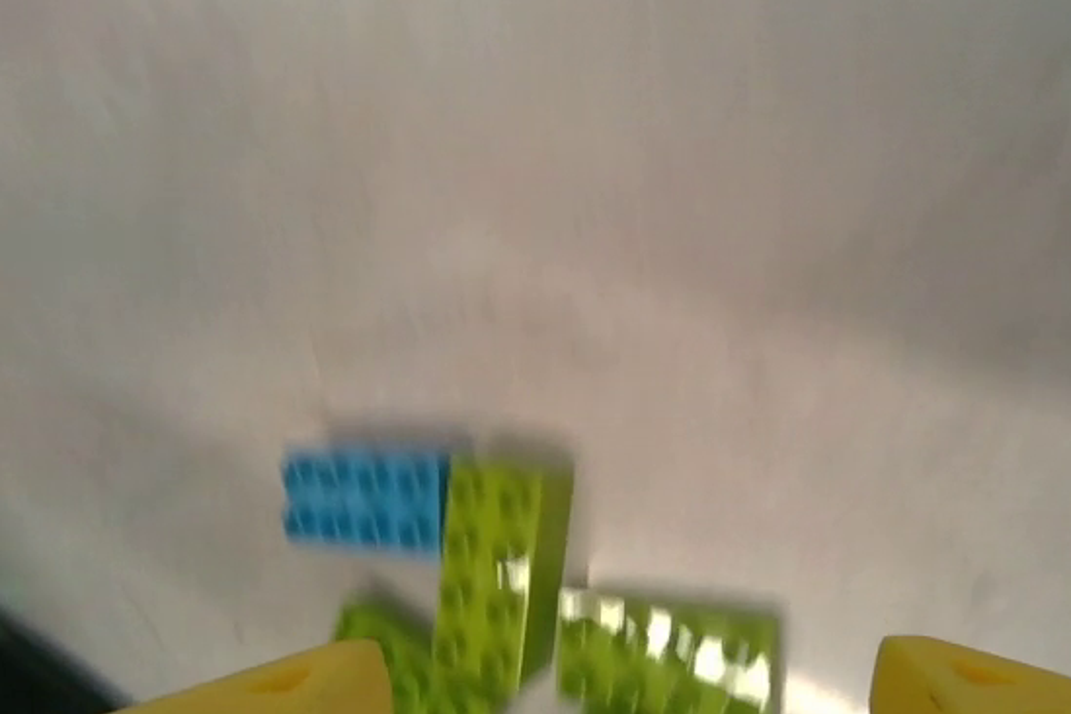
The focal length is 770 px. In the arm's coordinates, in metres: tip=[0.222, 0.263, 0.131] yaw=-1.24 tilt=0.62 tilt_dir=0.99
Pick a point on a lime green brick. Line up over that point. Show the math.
Lime green brick: pixel (504, 543)
Where the gripper would land: (806, 530)
Error right in the image ≈ -0.081 m
Error up in the image ≈ -0.006 m
Image right, in the arm's axes = (cos(yaw), sin(yaw)) = (cos(-1.24), sin(-1.24)) = (0.325, -0.946)
Image up, in the arm's axes = (-sin(yaw), cos(yaw)) = (0.946, 0.325)
Move = error right × image right + error up × image up = -0.081 × (0.325, -0.946) + (-0.006) × (0.946, 0.325) = (-0.032, 0.075) m
Target = tip + move = (0.222, 0.263) + (-0.032, 0.075) = (0.190, 0.338) m
Distance to move = √((-0.032)² + 0.075²) = 0.082 m
Already lined up (within 0.02 m)? 0.082 ≥ 0.02, so no
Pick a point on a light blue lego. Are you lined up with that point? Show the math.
Light blue lego: pixel (357, 498)
Where the gripper would land: (806, 530)
Error right in the image ≈ -0.136 m
Error up in the image ≈ 0.004 m
Image right, in the arm's axes = (cos(yaw), sin(yaw)) = (cos(-1.24), sin(-1.24)) = (0.325, -0.946)
Image up, in the arm's axes = (-sin(yaw), cos(yaw)) = (0.946, 0.325)
Move = error right × image right + error up × image up = -0.136 × (0.325, -0.946) + 0.004 × (0.946, 0.325) = (-0.040, 0.130) m
Target = tip + move = (0.222, 0.263) + (-0.040, 0.130) = (0.182, 0.393) m
Distance to move = √((-0.040)² + 0.130²) = 0.136 m
Lined up (within 0.02 m)? 0.136 ≥ 0.02, so no
